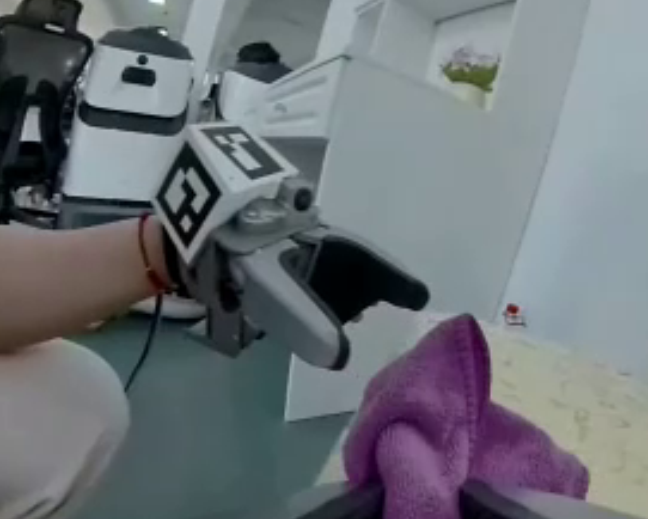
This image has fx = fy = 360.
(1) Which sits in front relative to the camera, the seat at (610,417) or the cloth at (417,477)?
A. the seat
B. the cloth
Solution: B
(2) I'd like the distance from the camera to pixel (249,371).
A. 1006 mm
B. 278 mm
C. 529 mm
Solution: A
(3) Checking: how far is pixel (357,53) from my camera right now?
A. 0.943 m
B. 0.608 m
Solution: B
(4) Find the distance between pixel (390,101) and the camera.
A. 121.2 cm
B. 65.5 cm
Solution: B
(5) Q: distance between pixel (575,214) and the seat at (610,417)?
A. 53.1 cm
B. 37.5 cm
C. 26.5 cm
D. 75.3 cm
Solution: D
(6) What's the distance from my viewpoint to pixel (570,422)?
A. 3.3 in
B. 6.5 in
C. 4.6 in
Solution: B
